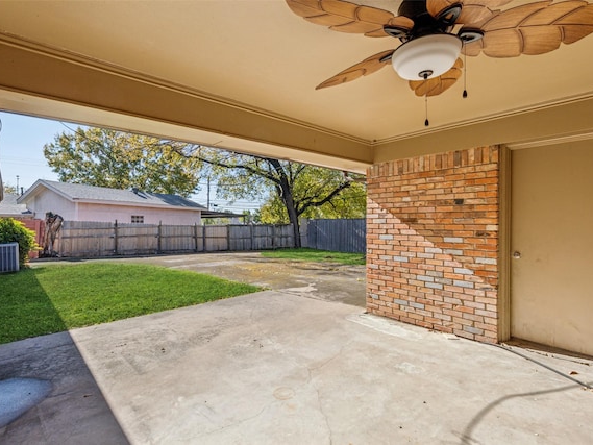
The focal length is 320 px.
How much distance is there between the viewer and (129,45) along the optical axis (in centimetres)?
203

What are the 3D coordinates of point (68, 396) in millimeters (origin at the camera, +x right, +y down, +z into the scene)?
(-1645, 1257, 2332)

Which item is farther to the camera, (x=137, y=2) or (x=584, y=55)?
(x=584, y=55)

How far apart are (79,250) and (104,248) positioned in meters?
0.84

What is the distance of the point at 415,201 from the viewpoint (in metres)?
3.82

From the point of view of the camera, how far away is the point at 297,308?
15.1 feet

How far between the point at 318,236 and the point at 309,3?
15.1m

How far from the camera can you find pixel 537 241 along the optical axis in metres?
3.14

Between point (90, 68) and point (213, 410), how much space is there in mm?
2518

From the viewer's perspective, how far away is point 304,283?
22.0 ft

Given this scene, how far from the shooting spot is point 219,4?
5.32ft

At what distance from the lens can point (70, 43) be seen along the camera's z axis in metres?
2.03

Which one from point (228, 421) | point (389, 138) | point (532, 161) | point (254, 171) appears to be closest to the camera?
point (228, 421)

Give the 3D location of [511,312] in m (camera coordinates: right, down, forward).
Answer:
(2.28, 0.95, 3.29)

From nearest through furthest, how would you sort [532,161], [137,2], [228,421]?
[137,2] → [228,421] → [532,161]

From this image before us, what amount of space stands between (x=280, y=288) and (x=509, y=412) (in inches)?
180

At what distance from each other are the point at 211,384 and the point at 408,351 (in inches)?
71.5

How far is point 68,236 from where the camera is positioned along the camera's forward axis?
12137 mm

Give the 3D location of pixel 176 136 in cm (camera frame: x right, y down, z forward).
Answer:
(-116, -84, 309)

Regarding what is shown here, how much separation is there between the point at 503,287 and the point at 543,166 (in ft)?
4.20

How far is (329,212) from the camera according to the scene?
744 inches

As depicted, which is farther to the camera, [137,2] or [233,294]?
[233,294]

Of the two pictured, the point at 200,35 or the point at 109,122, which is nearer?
the point at 200,35
